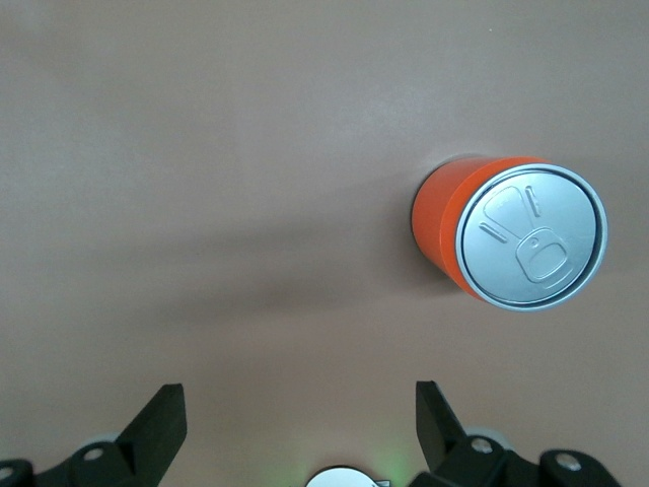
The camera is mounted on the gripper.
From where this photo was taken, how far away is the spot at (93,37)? That's 57.7 centimeters.
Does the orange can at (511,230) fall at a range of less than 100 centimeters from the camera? yes
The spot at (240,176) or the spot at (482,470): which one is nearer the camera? The spot at (482,470), it seems.
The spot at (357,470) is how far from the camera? 70.9 centimeters or so.
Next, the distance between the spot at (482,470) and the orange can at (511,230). About 38.3 centimeters.
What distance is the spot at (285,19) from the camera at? The spot at (285,19) sits about 55.7 centimeters away.
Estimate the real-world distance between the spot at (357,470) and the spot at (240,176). approx 55.9 centimeters
